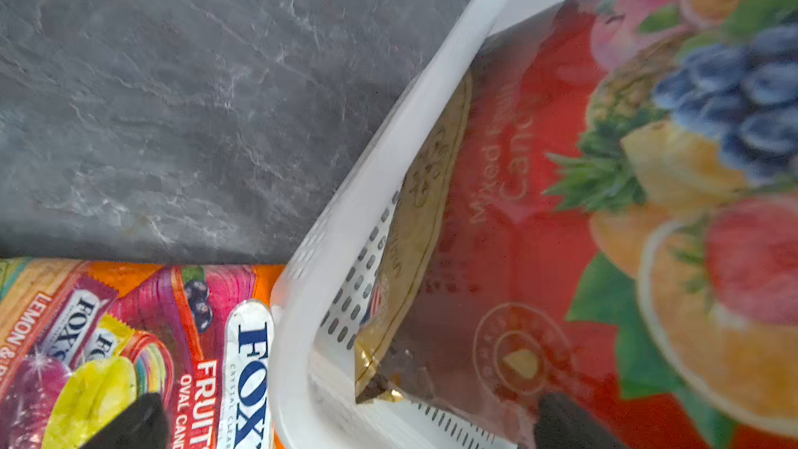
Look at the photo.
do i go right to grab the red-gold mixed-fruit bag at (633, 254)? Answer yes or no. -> Yes
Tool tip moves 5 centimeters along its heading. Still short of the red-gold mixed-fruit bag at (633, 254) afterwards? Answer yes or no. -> No
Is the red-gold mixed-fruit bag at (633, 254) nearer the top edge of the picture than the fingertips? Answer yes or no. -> Yes
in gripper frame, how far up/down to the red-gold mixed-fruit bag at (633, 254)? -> Up by 2.3 centimeters
